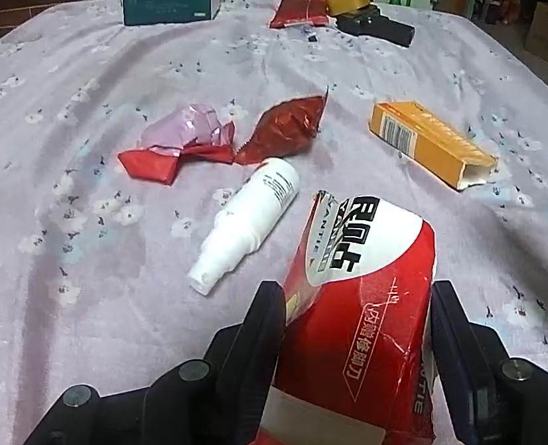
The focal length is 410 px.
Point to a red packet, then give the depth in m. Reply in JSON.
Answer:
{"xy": [298, 11], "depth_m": 0.573}

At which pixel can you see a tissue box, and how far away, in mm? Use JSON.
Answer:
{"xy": [172, 1], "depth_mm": 541}

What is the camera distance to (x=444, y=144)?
0.274 m

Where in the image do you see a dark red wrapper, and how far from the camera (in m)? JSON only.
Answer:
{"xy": [285, 130], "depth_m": 0.282}

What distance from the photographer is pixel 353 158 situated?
0.310m

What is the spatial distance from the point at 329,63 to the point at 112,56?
0.269 meters

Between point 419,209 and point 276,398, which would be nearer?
point 276,398

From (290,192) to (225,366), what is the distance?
0.172 metres

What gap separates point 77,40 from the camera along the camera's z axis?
527 mm

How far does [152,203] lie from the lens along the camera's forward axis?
0.271 metres

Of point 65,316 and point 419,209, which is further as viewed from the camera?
point 419,209

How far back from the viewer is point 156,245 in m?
0.243

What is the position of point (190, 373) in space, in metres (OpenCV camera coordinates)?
(-0.020, 0.033, 0.086)

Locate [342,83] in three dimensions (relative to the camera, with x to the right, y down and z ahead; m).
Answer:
(0.070, -0.147, 0.411)

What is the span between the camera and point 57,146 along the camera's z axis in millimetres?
314

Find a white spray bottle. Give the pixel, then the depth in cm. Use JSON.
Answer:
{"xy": [245, 233], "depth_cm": 22.5}

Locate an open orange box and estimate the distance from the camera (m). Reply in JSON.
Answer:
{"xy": [431, 142], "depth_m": 0.276}

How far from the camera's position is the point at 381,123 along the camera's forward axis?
0.320 meters

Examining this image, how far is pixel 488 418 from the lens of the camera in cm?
6.5

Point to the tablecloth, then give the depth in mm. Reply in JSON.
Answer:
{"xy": [30, 157], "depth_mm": 304}

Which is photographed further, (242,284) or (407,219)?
(242,284)

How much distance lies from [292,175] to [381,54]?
0.323 m

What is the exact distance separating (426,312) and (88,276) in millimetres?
194
